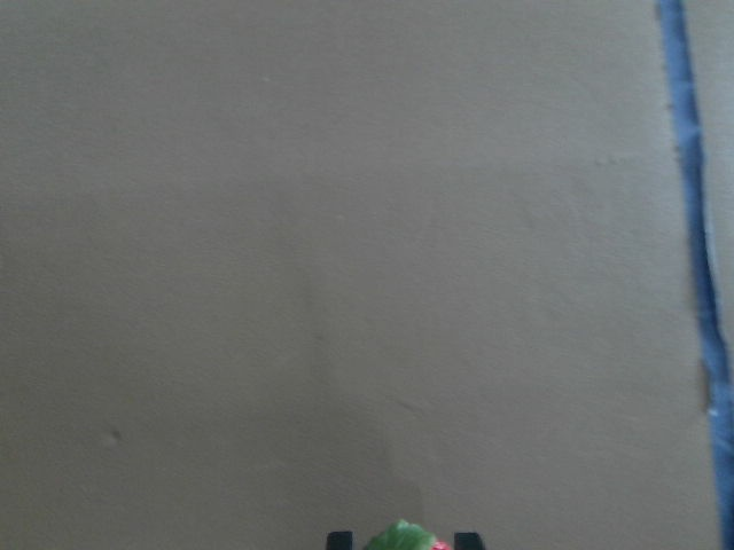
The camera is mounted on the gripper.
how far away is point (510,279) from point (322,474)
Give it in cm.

9.6 centimeters

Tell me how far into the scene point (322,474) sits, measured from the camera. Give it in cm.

18.3 centimeters

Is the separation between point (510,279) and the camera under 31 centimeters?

yes

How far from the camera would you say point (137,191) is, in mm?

187 millimeters

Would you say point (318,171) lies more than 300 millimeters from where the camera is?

no

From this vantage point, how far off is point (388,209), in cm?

19.2 centimeters

